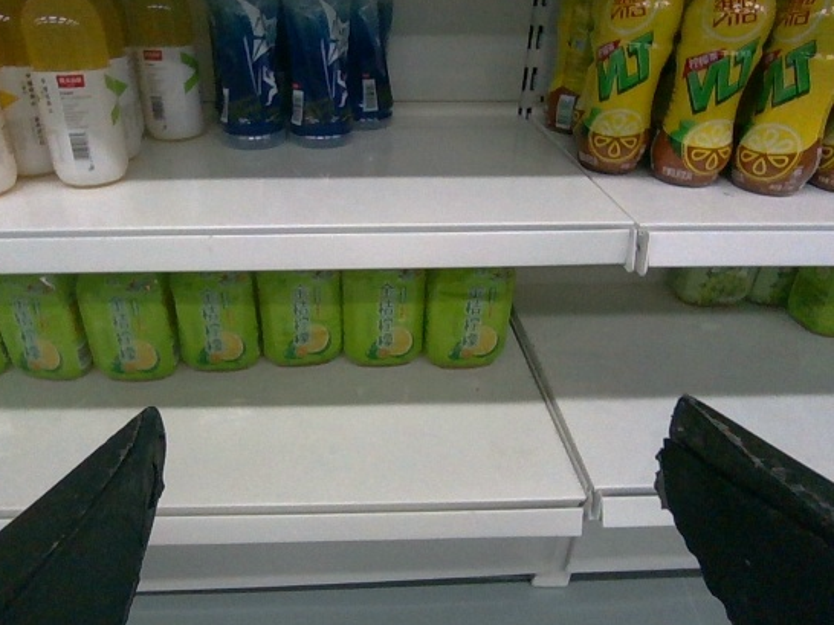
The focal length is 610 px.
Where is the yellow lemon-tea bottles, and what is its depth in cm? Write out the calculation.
Pixel: (697, 75)
Endpoints: (677, 46), (753, 70)
Apparent span = sqrt((753 - 677)**2 + (70 - 46)**2) = 80 px
Actual span ~ 6.5 cm
Distance from the camera = focal length * actual span / apparent span = 610 * 6.5 / 80 = 49.6 cm
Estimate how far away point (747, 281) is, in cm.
85.5
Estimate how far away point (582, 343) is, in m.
0.79
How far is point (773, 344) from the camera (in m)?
0.79
